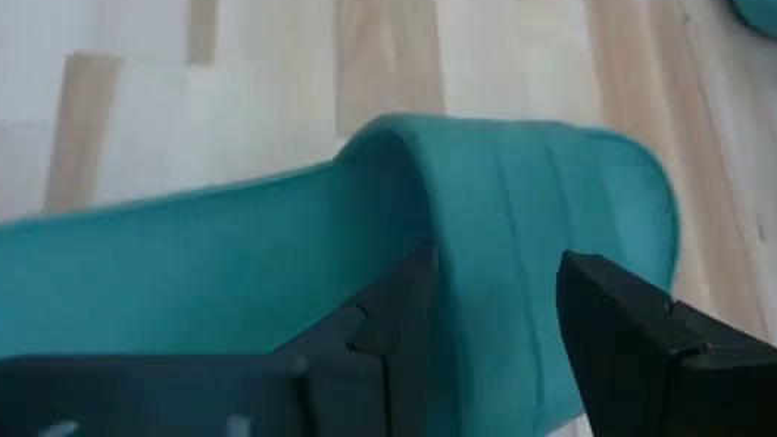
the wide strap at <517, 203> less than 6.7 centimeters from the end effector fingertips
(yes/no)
Yes.
